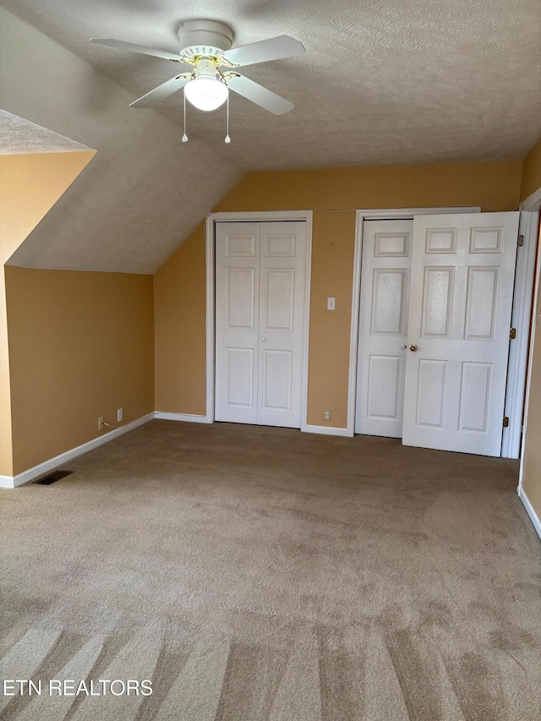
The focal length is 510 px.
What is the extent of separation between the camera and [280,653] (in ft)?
6.41

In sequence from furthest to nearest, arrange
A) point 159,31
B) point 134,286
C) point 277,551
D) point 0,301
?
point 134,286 > point 0,301 > point 277,551 > point 159,31

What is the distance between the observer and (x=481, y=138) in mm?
3562

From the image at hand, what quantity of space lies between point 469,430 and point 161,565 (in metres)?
2.90

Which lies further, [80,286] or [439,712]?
[80,286]

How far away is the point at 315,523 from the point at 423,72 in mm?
2493

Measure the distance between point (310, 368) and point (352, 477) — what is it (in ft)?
4.42

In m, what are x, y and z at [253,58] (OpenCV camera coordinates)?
(-0.07, -1.17, 1.97)

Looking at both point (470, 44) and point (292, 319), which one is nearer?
point (470, 44)

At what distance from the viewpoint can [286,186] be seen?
4.71 meters

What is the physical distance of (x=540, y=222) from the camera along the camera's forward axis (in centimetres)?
400

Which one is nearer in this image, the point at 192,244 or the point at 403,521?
the point at 403,521

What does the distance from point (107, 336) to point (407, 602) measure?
3187 mm

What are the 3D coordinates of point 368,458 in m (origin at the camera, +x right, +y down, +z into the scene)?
(0.81, 0.80, 4.18)

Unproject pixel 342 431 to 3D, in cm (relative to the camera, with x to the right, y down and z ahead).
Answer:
(68, 67, 481)

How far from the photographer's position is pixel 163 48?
2408 mm

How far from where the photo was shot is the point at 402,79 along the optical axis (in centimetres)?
263

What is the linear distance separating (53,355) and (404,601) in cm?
285

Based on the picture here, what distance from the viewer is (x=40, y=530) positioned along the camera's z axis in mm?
2865

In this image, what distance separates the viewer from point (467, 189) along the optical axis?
431 centimetres

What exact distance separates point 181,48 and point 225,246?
2.79m

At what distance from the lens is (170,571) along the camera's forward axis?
8.17 ft

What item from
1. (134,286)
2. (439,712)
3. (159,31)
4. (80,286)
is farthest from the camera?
(134,286)
